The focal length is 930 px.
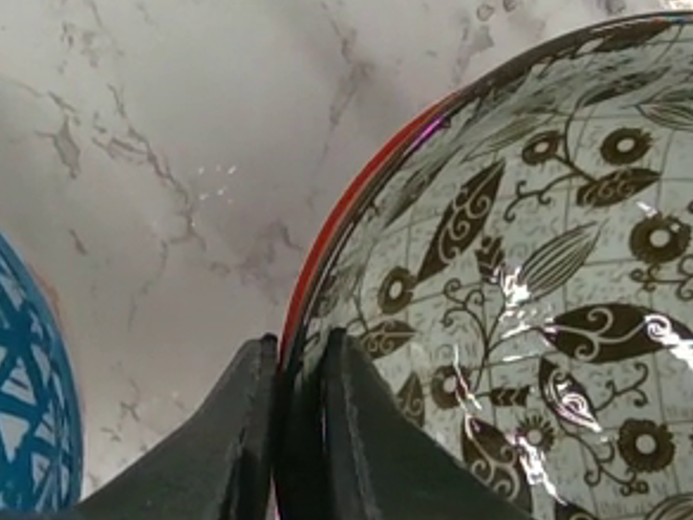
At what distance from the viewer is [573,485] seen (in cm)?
18.2

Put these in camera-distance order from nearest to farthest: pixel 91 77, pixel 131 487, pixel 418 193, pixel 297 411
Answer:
pixel 131 487, pixel 297 411, pixel 418 193, pixel 91 77

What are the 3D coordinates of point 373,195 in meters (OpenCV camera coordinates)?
(0.004, -0.010, 0.142)

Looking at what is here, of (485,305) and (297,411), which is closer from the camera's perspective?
(297,411)

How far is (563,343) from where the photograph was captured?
7.24 inches

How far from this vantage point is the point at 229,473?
0.09 metres

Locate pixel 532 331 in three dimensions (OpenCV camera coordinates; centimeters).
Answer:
(3.6, 1.4, 18.3)

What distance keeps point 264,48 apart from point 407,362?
80 millimetres

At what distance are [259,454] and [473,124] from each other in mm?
72

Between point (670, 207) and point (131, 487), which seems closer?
point (131, 487)

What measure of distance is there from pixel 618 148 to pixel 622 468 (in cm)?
6.2

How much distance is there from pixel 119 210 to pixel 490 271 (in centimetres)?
8.8

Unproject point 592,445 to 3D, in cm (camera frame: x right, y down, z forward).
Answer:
(4.8, 3.6, 18.3)

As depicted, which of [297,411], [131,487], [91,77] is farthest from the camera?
[91,77]

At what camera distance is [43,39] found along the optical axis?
8.20 inches

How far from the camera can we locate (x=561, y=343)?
184mm

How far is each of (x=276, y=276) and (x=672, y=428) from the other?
90 mm

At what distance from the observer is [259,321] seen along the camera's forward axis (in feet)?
0.71

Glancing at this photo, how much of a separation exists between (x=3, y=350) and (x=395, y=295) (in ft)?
0.31

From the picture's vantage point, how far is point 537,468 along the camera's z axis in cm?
18.2

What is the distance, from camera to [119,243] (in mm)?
215

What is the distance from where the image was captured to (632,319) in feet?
0.60

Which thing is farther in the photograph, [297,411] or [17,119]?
[17,119]
